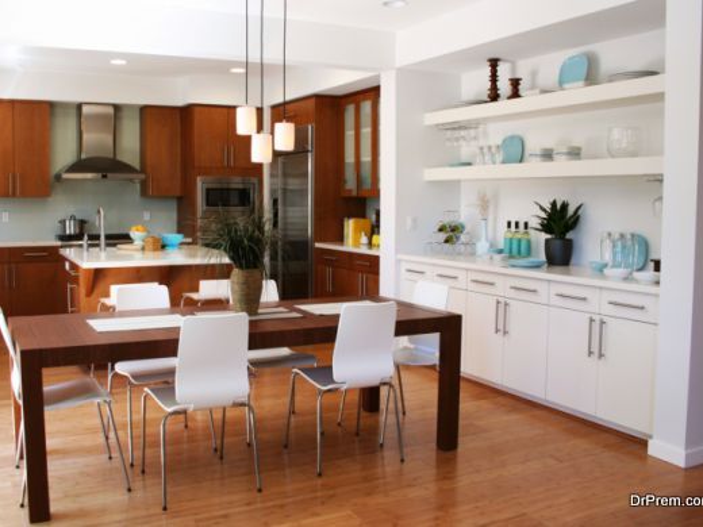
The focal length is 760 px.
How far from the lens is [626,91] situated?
4.47 meters

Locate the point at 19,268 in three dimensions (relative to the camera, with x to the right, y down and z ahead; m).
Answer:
(-3.42, 0.05, 7.74)

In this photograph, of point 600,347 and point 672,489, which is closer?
point 672,489

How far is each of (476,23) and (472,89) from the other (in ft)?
3.49

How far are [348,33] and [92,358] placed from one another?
142 inches

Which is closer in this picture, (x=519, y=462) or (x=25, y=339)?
(x=25, y=339)

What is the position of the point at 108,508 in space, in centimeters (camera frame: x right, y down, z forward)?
(-105, 107, 328)

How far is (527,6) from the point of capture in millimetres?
4807

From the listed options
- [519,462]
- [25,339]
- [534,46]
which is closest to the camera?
[25,339]

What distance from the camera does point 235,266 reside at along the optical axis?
3.92 meters

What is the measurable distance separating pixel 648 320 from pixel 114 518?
289 centimetres

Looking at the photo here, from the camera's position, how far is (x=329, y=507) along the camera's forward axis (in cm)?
334

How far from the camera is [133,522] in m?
3.14

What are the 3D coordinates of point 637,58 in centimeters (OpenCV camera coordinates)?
(181, -130, 487)

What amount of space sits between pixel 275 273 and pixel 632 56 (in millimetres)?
4384

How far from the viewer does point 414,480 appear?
3680mm

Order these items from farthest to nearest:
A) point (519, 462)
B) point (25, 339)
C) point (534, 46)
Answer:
point (534, 46)
point (519, 462)
point (25, 339)

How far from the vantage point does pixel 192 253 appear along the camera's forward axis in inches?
252

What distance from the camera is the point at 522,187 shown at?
19.2 ft

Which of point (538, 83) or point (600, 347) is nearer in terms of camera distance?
point (600, 347)

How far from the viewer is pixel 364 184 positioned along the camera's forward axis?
7.21 meters

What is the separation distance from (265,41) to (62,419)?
2.95 metres

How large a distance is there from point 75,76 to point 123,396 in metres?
4.27
